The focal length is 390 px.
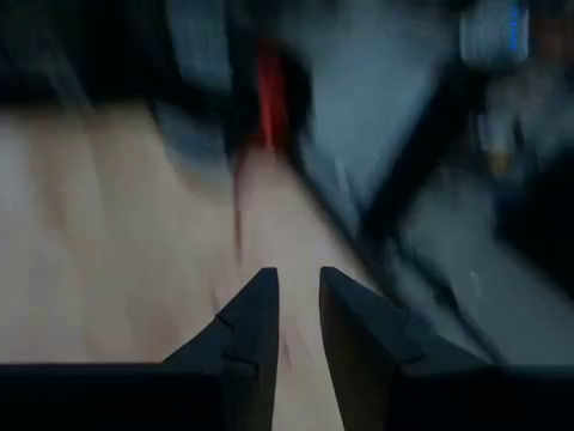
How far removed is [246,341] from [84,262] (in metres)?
0.410

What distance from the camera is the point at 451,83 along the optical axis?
2.935 feet

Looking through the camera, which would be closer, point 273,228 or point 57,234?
point 57,234

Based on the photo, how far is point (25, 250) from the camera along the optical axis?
1.309 feet

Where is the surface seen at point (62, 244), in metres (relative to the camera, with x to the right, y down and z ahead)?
(-0.252, 0.033, 0.418)

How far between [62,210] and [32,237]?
0.051 meters

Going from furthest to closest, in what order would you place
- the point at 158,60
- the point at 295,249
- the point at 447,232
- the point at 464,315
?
the point at 447,232 → the point at 464,315 → the point at 295,249 → the point at 158,60

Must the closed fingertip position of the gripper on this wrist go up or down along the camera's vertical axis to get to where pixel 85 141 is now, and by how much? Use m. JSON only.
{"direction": "up", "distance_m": 0.126}

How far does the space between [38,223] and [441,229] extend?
188.9cm

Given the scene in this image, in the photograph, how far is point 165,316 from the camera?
15.57 inches

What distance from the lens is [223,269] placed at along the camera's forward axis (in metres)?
0.459

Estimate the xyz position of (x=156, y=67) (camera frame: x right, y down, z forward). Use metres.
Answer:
(-0.070, -0.079, 0.203)

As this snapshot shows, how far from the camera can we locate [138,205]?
1.608 ft

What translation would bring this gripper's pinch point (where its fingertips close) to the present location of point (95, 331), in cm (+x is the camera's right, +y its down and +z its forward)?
(-18.9, 9.3, 25.3)

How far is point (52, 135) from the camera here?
536 millimetres

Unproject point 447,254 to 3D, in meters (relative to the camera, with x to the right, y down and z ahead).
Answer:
(0.748, 0.183, 1.867)

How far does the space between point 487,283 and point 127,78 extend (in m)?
1.906

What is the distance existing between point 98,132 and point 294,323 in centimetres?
40.6

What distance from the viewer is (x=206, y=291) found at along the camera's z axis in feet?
1.413

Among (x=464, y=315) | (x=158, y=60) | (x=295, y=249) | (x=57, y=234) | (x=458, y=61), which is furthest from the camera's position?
(x=464, y=315)

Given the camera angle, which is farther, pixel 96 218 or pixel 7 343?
pixel 96 218

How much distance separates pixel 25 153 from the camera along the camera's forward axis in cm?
49.7

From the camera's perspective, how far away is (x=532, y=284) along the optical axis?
1.875m

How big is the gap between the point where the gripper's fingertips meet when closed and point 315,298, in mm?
369

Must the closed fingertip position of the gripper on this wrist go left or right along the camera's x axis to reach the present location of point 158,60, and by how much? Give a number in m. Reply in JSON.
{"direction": "left", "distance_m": 0.071}

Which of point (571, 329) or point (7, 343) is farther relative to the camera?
point (571, 329)

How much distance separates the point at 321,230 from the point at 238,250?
5.16 inches
